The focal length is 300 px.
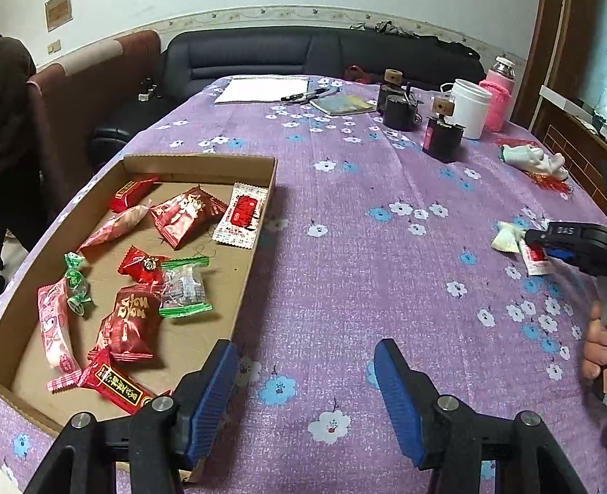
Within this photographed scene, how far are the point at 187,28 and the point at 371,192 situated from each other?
71.59 inches

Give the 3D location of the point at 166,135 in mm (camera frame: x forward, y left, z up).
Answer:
(416, 217, 180)

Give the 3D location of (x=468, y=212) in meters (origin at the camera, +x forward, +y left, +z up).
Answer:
(0.324, -0.202, 0.046)

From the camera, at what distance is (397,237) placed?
28.3cm

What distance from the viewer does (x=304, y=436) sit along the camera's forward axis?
15.3cm

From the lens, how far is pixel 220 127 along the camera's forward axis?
1.447ft

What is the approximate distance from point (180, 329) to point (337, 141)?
0.336 m

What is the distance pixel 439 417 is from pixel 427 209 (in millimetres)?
287

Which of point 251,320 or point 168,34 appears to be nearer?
point 251,320

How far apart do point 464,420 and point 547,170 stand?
1.771 feet

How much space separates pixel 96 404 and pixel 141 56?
179.4cm

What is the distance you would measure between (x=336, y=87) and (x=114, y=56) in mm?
1254

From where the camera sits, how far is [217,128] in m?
0.437

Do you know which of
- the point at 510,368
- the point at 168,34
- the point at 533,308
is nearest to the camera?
the point at 510,368

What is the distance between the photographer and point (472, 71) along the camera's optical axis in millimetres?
1230

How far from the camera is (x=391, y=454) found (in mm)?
144

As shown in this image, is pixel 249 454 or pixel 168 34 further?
pixel 168 34

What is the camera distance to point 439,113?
379 mm

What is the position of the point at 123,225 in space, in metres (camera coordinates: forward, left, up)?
(0.252, 0.176, 0.024)

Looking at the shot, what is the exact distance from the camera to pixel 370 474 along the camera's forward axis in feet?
0.442

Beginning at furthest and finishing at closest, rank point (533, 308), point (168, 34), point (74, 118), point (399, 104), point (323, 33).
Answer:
point (168, 34)
point (323, 33)
point (74, 118)
point (399, 104)
point (533, 308)

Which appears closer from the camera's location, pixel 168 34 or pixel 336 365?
pixel 336 365

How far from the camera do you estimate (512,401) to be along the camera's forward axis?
0.163m
